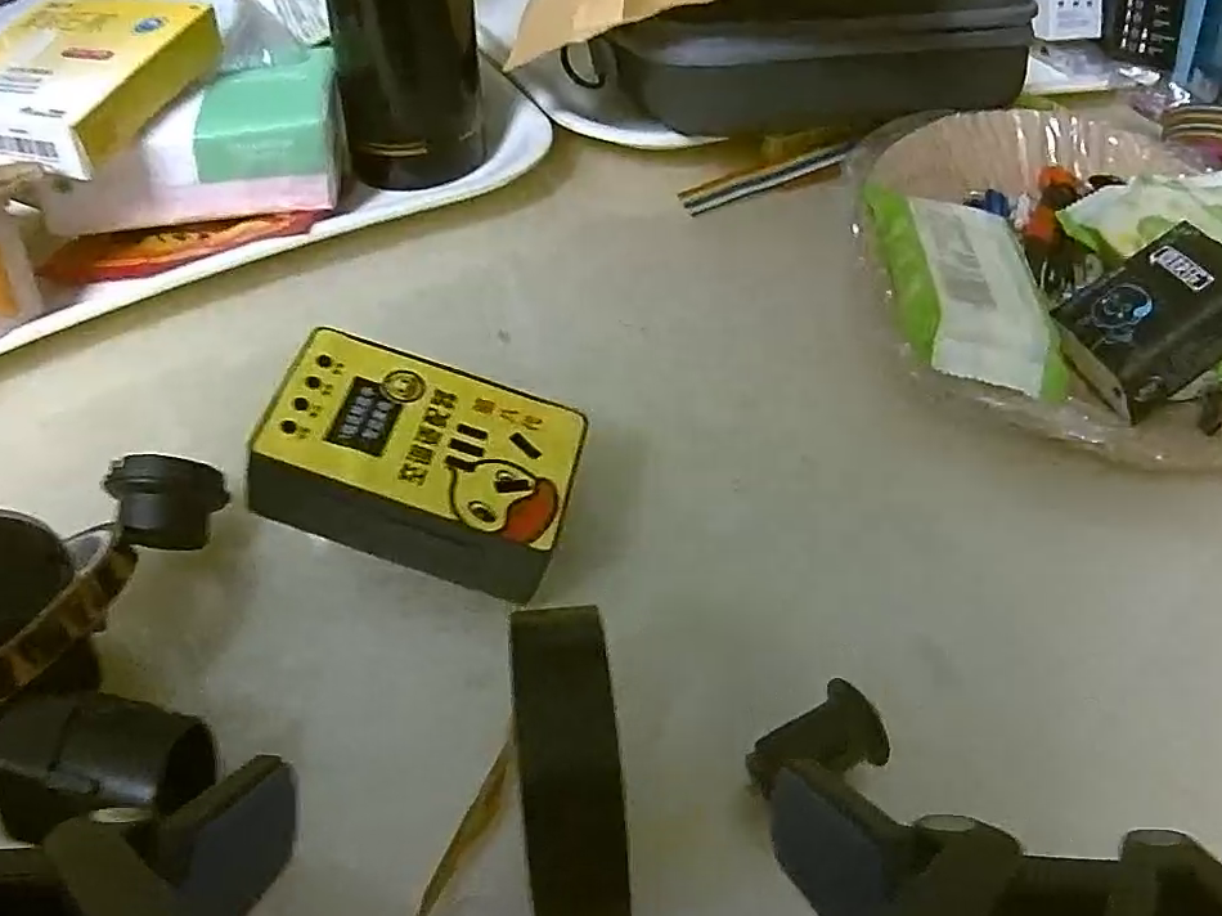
Input: If one sentence says the yellow-topped box at (423, 472) is not left of centre and another says the yellow-topped box at (423, 472) is not right of centre, which sentence is correct, the first or the second?
Output: The second.
Input: In photo terms, if a rope tied to the yellow-topped box at (423, 472) is pulled rightwards, does the yellow-topped box at (423, 472) move away from the centre or toward the centre?
Output: Toward the centre.
